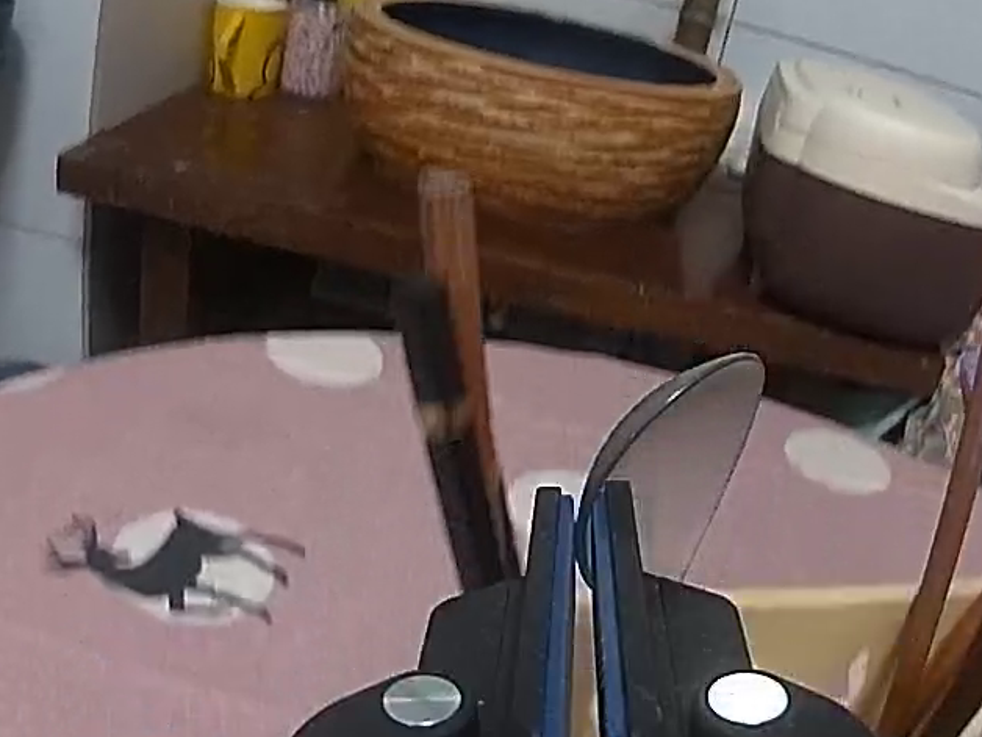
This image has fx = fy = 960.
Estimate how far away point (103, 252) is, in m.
0.868
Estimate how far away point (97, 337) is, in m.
0.902
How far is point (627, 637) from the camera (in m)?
0.089
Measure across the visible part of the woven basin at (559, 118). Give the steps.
Real size ~ 34.3 cm
Edges: (345, 71), (719, 157)
Apparent size = sqrt((719 - 345)**2 + (157 - 71)**2) = 384 px
